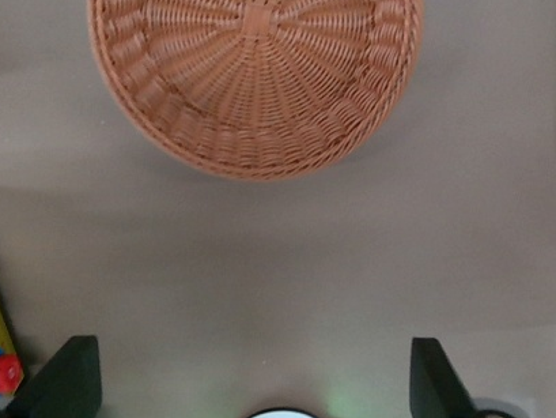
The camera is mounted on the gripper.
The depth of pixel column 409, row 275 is 63.3 centimetres.
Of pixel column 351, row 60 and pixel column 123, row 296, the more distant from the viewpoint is pixel column 123, row 296.
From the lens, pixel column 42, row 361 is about 68.8 centimetres away.
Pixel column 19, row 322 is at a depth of 66.1 centimetres.
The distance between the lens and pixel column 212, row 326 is 66.4 centimetres.
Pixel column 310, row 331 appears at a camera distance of 66.8 centimetres.
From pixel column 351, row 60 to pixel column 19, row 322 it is 50.2 centimetres.
